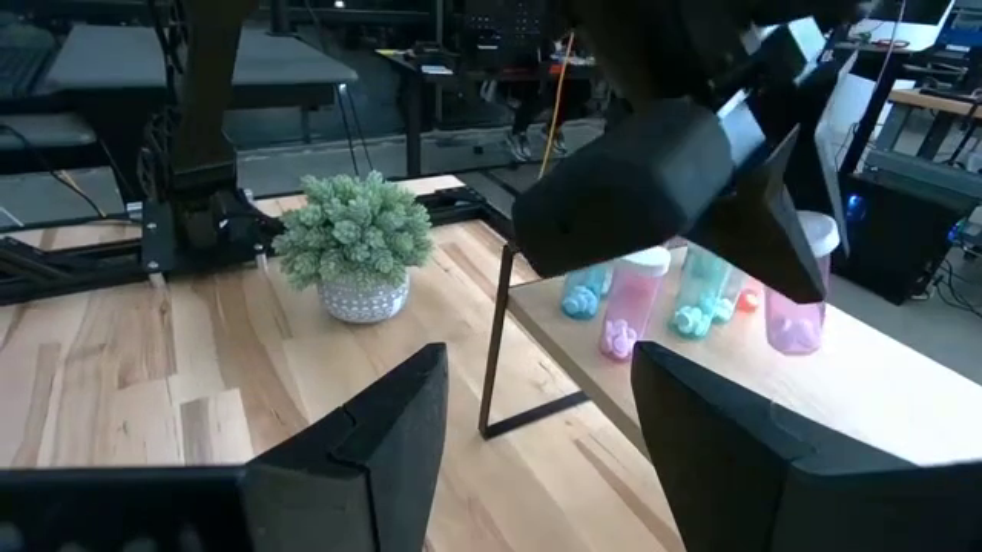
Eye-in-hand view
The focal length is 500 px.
> If the plant drifted to the left in the image and the pink bottle near (642, 267) didn't move, would the two get closer horizontally?
no
> Suppose the pink bottle near (642, 267) got nudged directly toward the plant. Would it move to the left or right in the image?
left
> Comparing closeness to the camera, which of these claims is accurate: the plant is nearer or the pink bottle near (642, 267) is nearer?
the pink bottle is nearer
> If a sensor reports each object's distance from the lens in meters, which reading would be lower, the plant or the pink bottle near (642, 267)?
the pink bottle
